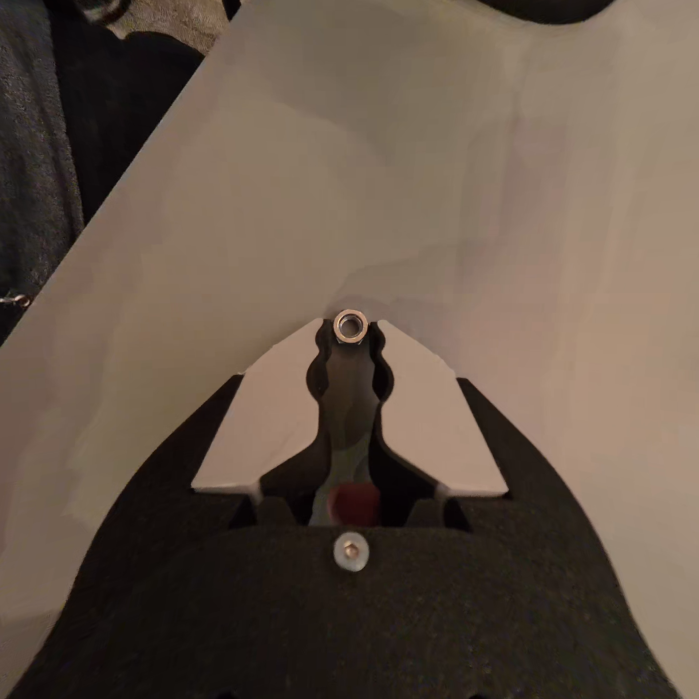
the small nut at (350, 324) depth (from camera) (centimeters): 14.5
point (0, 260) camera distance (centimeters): 15.0
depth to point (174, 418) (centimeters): 14.4
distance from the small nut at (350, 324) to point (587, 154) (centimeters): 15.4
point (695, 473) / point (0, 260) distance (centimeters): 35.6
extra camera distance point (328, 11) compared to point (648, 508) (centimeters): 2.7
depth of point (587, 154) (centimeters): 15.4
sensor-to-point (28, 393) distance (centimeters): 14.5
